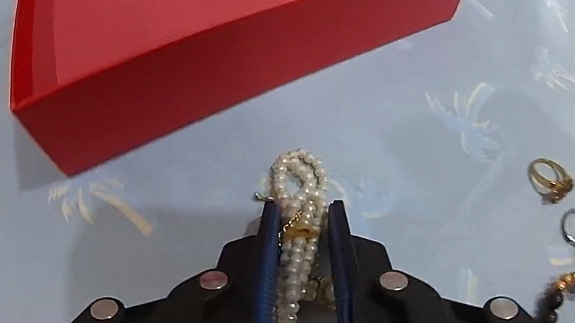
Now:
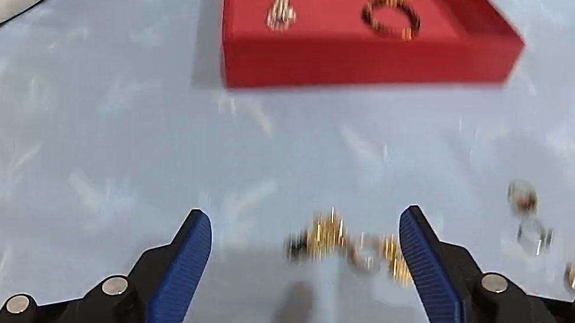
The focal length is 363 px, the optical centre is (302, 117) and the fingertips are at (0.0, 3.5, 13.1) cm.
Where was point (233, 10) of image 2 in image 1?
[47, 40]
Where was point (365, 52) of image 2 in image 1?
[248, 36]
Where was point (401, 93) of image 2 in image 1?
[322, 80]
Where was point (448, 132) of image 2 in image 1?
[419, 118]
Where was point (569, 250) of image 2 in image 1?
out of view
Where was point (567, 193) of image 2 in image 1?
out of view
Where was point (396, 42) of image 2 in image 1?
[291, 5]
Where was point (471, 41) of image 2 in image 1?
out of view
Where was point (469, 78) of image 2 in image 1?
[411, 25]
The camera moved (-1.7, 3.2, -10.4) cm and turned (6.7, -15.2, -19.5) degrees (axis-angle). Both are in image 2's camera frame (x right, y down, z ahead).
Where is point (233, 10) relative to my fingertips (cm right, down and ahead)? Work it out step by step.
Match in image 1: (47, 40)
Lens distortion: too large to triangulate
Estimated depth: about 33.4 cm
Right of the camera: about -6.6 cm
Down from the camera: about -10.3 cm
Offset = (right, down, depth) - fingertips = (-6.6, -10.3, 33.4) - (0.0, 3.5, 13.1) = (-6.6, -13.8, 20.3) cm
Is that point where the fingertips would close? no
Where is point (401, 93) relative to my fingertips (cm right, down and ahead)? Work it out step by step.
Match in image 1: (322, 80)
Lens distortion: small
With the camera's turn undone = (322, 80) rotated by (-6.7, 15.2, 19.5) degrees = (425, 147)
Parallax in y = 147 - 93 = 54 px
Pixels from centre = 147 - 117 = 30 px
Depth = (focal length * move down - pixels from centre * move ahead) / parallax = (363 * 3.2 - 30 * (-10.4)) / 54 = (1161.6 - (-312)) / 54 = 1473.6 / 54 = 27.3 cm
Right of the camera: about 7.6 cm
Down from the camera: about -1.8 cm
Offset = (right, down, depth) - fingertips = (7.6, -1.8, 27.3) - (0.0, 3.5, 13.1) = (7.6, -5.3, 14.2) cm
Is that point where the fingertips would close? no
